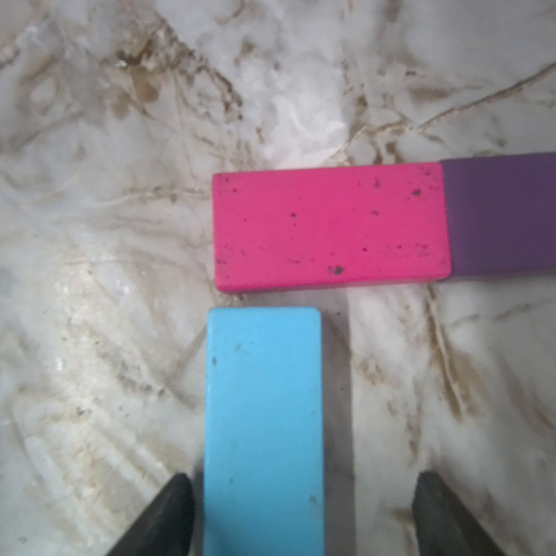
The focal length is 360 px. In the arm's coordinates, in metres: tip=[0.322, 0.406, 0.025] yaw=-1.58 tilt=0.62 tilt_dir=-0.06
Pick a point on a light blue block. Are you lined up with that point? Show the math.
Light blue block: at (264, 414)
Going straight down, the gripper lands at: (308, 492)
Gap right in the picture ≈ -0.011 m
Gap up in the picture ≈ 0.020 m
Picture right, in the arm's axes = (cos(yaw), sin(yaw)) = (cos(-1.58), sin(-1.58)) = (-0.009, -1.000)
Picture up, in the arm's axes = (-sin(yaw), cos(yaw)) = (1.000, -0.009)
Move = gap right * picture right + gap up * picture up = -0.011 * (-0.009, -1.000) + 0.020 * (1.000, -0.009) = (0.020, 0.011) m
New position = tip + move = (0.322, 0.406) + (0.020, 0.011) = (0.342, 0.417) m
Length of the move = sqrt(0.020^2 + 0.011^2) = 0.023 m
Lined up (within 0.02 m)? 0.023 >= 0.02, so no
